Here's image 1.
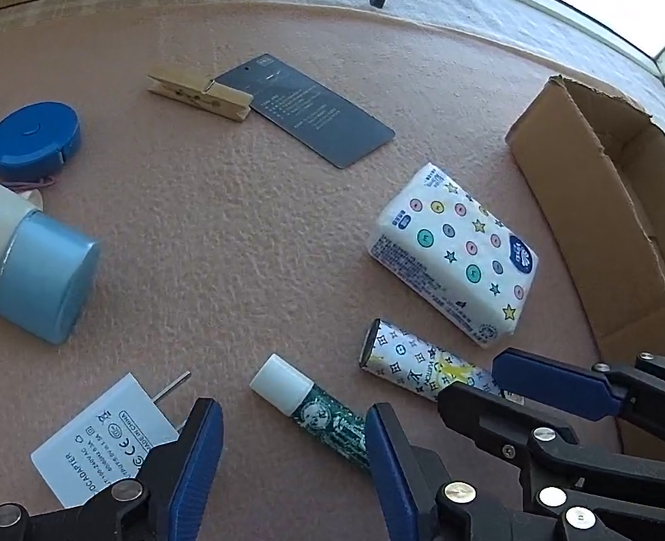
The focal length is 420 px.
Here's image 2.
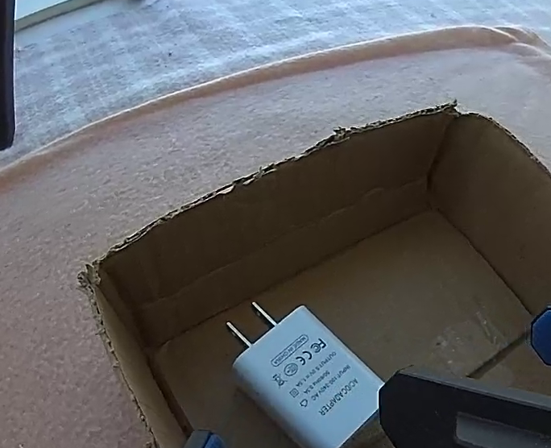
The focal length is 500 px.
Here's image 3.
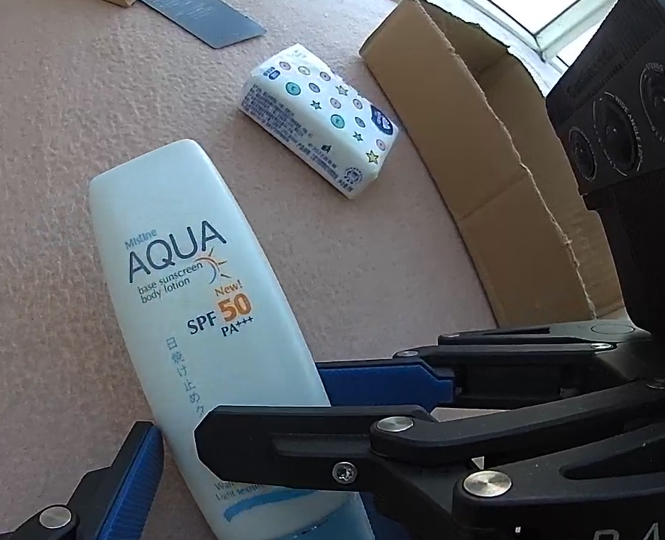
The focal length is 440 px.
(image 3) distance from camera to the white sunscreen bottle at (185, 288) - 10.8 cm
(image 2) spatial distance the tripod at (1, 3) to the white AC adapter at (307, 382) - 27.2 cm
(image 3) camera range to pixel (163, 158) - 11.7 cm
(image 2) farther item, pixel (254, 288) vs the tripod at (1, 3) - the tripod at (1, 3)
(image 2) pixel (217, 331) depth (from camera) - 19.6 cm
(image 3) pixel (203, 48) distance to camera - 21.2 cm
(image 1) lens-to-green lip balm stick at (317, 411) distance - 13.9 cm
